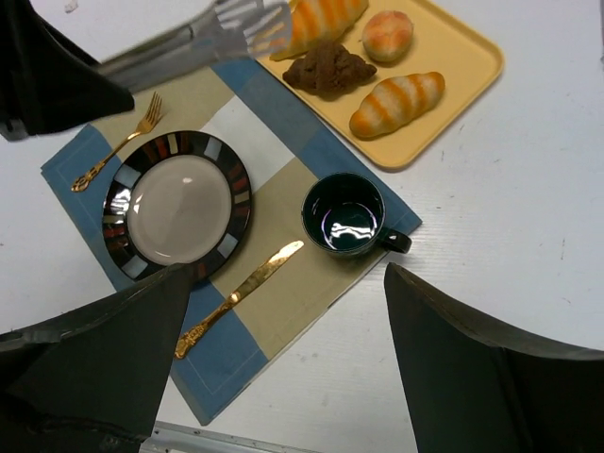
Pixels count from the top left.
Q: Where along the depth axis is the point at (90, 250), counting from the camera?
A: 544 millimeters
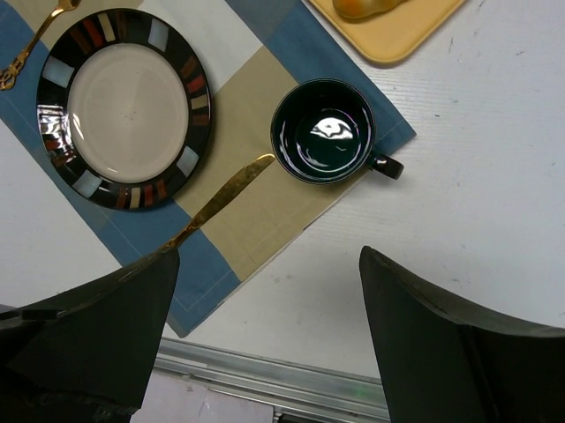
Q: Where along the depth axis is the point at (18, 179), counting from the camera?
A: 462 millimeters
